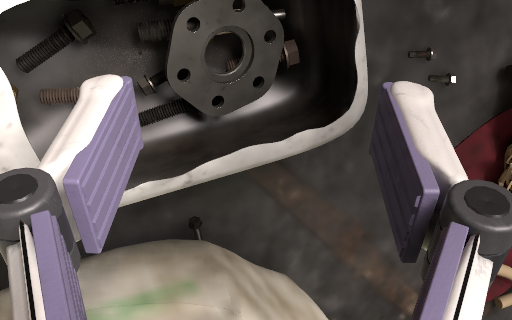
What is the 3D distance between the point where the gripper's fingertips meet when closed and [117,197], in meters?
0.040

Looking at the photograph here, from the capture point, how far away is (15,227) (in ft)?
0.316

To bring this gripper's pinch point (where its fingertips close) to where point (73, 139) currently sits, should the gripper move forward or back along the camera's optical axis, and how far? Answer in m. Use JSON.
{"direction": "back", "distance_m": 0.024}

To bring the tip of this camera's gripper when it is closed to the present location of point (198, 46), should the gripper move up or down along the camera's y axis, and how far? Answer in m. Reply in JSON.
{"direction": "up", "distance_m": 0.045}

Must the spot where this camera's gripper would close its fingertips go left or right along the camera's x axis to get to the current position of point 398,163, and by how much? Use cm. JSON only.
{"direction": "right", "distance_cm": 3.5}

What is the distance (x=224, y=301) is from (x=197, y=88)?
0.099 meters

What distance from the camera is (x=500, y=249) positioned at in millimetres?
96

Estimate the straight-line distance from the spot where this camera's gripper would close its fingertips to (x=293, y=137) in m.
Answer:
0.080

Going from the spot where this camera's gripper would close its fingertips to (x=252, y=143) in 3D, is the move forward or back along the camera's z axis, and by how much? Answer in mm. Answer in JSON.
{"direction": "forward", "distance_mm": 107}

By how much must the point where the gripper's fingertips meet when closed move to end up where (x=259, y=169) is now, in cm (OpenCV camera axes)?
(0.2, 1.3, 14.8)

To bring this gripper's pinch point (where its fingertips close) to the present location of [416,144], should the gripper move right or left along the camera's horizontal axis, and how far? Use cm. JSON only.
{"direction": "right", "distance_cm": 3.7}

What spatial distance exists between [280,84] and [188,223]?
95 millimetres

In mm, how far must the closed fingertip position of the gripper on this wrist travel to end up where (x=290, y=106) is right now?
135

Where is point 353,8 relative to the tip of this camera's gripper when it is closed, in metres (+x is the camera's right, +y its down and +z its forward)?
(0.042, -0.058, 0.075)

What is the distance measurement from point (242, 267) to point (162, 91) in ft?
0.322

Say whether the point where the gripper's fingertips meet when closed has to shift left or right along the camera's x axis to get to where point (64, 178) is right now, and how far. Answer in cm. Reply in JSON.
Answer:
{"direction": "left", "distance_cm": 4.0}

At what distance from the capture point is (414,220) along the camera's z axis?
10.7 cm

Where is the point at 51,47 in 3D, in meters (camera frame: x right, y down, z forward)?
(-0.091, -0.050, 0.220)

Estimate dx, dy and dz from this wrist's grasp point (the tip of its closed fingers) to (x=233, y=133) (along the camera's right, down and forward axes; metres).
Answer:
(-0.012, -0.007, 0.124)

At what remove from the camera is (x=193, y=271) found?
23.0 cm
